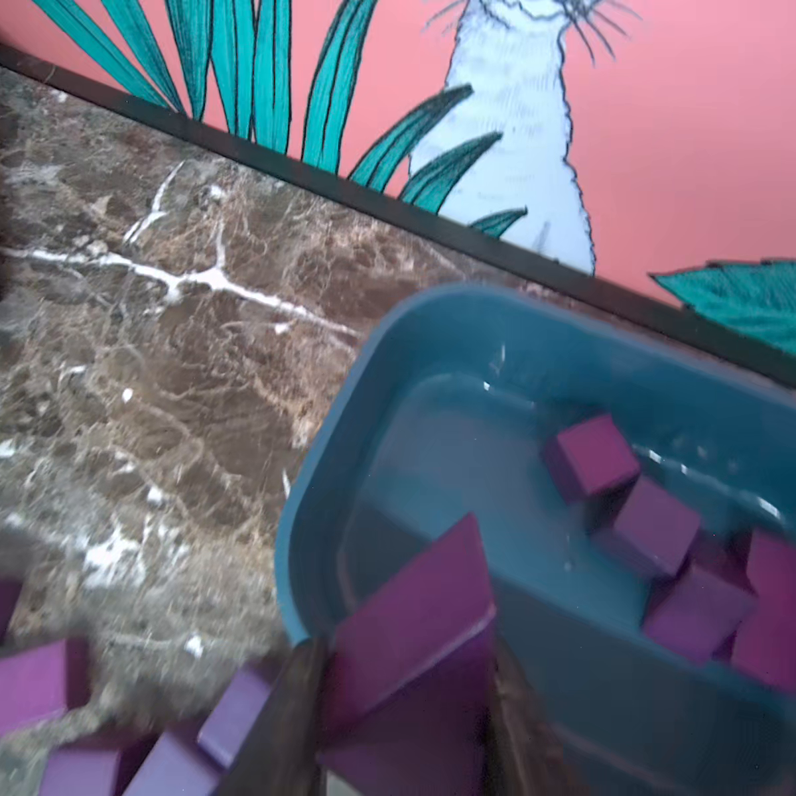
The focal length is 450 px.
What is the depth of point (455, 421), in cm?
24.6
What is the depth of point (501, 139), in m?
0.264
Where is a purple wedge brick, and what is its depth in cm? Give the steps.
Pixel: (697, 609)
Edges: (673, 581), (732, 632)
Apparent size = √((732 - 673)² + (632 - 581)²) = 78 px
True size ≈ 3.2 cm
Depth = focal length × true size / apparent size = 450 × 3.2 / 78 = 18.5 cm
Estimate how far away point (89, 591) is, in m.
0.222
